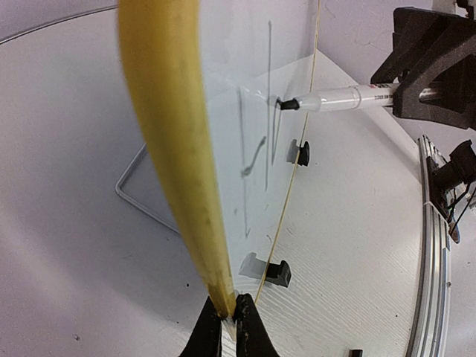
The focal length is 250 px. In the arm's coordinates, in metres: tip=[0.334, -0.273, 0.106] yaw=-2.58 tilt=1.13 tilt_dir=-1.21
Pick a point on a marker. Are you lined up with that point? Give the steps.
Marker: at (355, 97)
Spot straight below the gripper: (180, 317)
Gap right in the image ≈ 0.026 m
Gap up in the image ≈ 0.063 m
Image right, in the arm's axes = (cos(yaw), sin(yaw)) = (cos(-2.58), sin(-2.58)) = (-0.846, -0.533)
Image up, in the arm's axes = (-sin(yaw), cos(yaw)) = (0.533, -0.846)
Move = gap right · image right + gap up · image up = 0.026 · (-0.846, -0.533) + 0.063 · (0.533, -0.846) = (0.012, -0.067) m
Goal = tip + move = (0.334, -0.273) + (0.012, -0.067) = (0.346, -0.340) m
Length of the move = √(0.012² + (-0.067)²) = 0.068 m
Lined up (within 0.02 m)? 0.068 ≥ 0.02, so no
